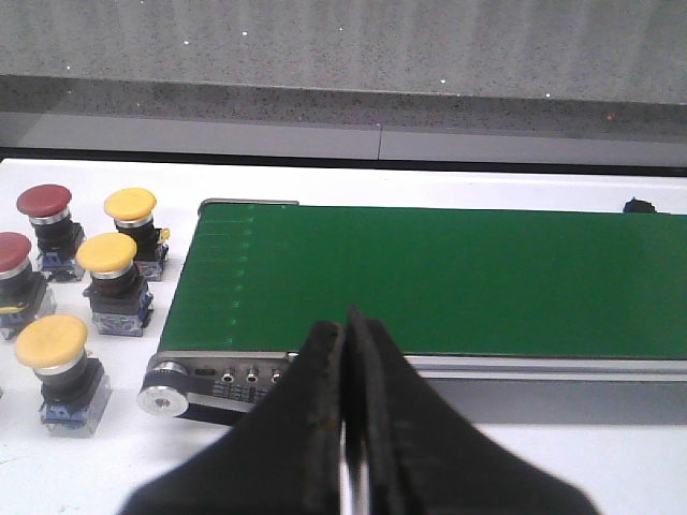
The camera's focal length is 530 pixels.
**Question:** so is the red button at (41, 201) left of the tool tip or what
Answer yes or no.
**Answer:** Yes

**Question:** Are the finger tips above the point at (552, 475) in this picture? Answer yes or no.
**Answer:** Yes

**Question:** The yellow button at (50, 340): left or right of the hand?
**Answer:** Left

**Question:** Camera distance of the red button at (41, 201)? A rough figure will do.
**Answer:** 41 centimetres

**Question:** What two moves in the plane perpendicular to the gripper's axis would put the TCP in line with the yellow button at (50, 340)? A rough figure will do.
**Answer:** 17 centimetres left, then 9 centimetres down

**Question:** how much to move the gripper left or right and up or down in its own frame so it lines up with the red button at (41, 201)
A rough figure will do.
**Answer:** 23 centimetres left, then 5 centimetres down

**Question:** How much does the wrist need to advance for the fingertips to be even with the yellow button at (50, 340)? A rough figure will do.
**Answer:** 17 centimetres

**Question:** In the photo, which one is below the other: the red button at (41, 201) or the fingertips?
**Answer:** The fingertips

